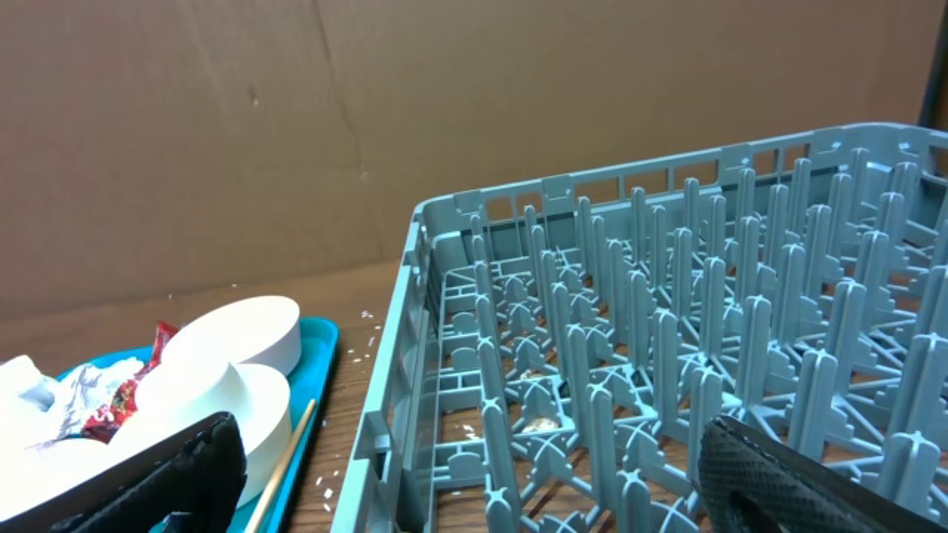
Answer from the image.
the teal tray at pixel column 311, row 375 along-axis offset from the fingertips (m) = 0.273
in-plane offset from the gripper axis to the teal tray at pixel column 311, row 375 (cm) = 14.2 to the left / 19.5 down
